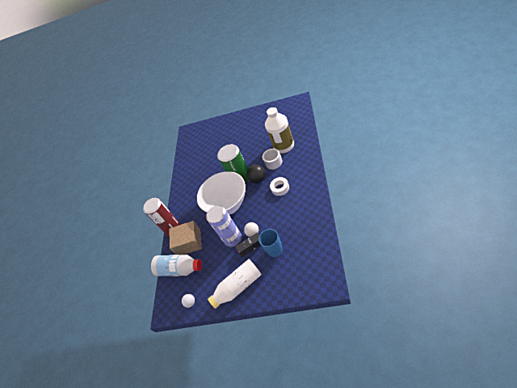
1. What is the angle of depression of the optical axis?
around 49°
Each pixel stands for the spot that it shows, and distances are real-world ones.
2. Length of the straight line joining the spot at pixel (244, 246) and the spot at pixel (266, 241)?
around 62 mm
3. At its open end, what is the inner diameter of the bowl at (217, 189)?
around 141 mm
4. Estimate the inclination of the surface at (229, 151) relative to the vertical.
around 90°
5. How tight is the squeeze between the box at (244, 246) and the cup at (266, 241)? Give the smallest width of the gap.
around 16 mm
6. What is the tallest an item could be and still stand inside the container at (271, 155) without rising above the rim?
around 28 mm
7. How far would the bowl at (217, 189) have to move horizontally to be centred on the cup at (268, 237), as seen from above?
around 214 mm
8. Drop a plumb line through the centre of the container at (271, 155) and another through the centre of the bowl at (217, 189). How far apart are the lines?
around 198 mm
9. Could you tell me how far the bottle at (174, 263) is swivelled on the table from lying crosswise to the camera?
around 7°
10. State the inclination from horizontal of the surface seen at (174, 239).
around 0°
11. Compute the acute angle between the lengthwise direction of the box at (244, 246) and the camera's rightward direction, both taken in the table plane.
around 28°
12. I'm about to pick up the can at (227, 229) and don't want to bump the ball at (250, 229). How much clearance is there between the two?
around 14 mm
